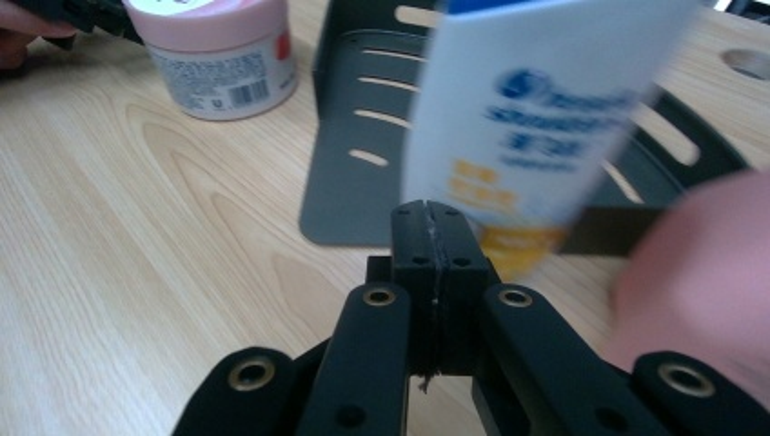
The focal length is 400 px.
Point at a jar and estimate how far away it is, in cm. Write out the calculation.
Pixel: (218, 55)
Endpoints: (153, 60), (295, 60)
Span in the image = 295 - 153 = 142 px
Physical span ≈ 8.7 cm
Depth = focal length · physical span / span in the image = 400 · 8.7 / 142 = 24.5 cm
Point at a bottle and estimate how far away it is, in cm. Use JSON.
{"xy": [536, 109], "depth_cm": 9.6}
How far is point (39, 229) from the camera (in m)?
0.210
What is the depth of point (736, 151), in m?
0.197
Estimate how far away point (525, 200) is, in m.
0.118
